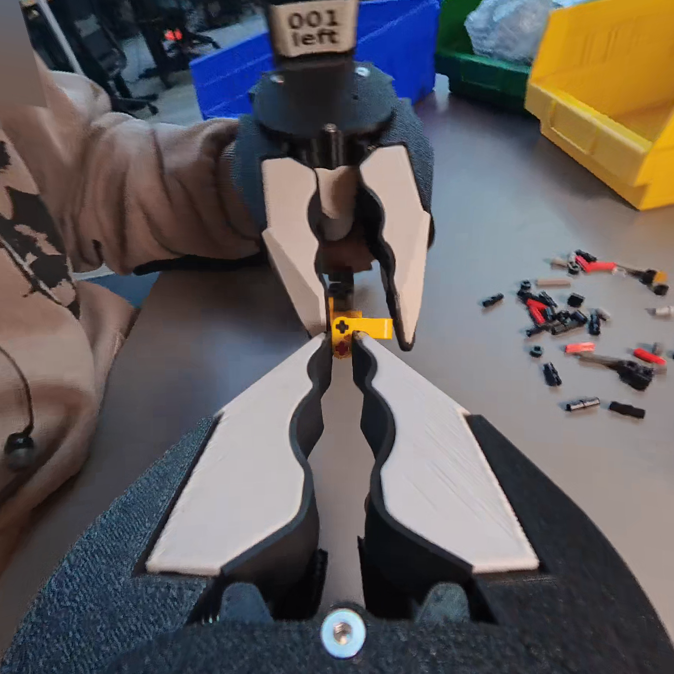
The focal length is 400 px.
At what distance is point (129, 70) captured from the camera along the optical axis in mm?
4535

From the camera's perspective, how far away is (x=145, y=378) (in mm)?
291

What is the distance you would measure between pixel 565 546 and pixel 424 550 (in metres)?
0.024

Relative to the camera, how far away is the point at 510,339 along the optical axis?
0.257 meters

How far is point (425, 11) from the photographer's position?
53.4 centimetres

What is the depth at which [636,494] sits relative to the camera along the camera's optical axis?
0.175 meters

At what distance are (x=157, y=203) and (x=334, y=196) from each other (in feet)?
0.621

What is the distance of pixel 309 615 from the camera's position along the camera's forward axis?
0.162m

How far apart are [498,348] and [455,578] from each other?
0.704 feet

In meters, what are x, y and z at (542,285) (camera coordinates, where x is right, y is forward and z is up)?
(0.149, 0.289, 0.034)

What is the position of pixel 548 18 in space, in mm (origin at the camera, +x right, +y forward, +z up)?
(202, 409, 298)

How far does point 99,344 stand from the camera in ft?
1.034

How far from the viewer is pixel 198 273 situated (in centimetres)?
38.4

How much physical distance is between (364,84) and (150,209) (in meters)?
0.210

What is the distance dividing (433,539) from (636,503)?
16.8 centimetres

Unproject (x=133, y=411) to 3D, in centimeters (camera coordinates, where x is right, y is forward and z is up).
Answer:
(-13.9, 27.0, -5.4)

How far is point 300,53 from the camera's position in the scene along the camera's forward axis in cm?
21.8
